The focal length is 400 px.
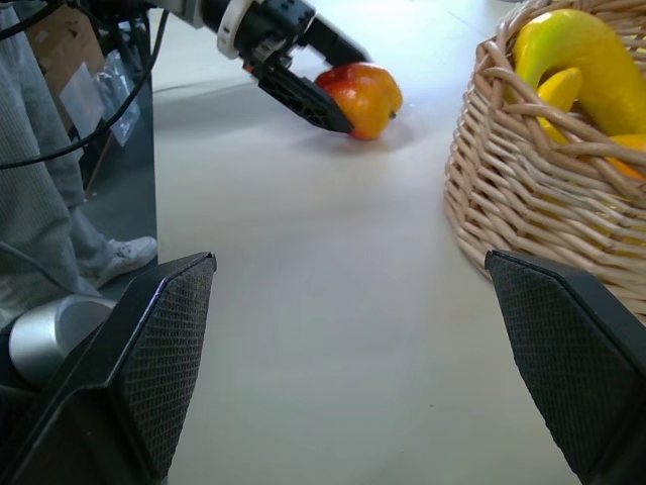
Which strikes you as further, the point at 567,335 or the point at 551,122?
the point at 551,122

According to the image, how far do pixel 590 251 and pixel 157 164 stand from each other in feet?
0.924

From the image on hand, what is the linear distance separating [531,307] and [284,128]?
27.6 centimetres

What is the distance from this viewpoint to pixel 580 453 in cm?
6.7

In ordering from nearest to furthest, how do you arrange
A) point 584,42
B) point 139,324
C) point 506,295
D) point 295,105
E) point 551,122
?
point 139,324, point 506,295, point 551,122, point 584,42, point 295,105

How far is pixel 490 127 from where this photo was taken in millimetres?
191

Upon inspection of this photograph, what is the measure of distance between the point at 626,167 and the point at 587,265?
4.6 centimetres

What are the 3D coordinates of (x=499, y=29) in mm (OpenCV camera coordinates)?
(97, -113, 210)

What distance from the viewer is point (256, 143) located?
31.3 centimetres

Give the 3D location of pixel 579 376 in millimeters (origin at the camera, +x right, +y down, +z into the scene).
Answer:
(45, 23, 67)

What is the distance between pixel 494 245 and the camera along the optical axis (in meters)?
0.210

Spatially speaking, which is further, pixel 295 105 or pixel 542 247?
pixel 295 105

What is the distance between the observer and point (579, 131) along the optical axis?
14.9 cm

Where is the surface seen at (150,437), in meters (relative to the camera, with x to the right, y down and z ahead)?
(-0.027, 0.032, 0.064)

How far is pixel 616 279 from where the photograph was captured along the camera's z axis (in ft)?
0.544

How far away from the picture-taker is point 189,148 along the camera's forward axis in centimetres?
31.5

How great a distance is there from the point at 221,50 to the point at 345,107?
10.4 centimetres

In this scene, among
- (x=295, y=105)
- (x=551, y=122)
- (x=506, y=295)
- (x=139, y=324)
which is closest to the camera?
(x=139, y=324)

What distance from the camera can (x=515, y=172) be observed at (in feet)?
0.606

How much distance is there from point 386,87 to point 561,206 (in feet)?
0.541

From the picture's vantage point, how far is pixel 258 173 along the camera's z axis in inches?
11.38

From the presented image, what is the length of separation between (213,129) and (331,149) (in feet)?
0.335

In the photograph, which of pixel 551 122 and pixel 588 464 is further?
pixel 551 122
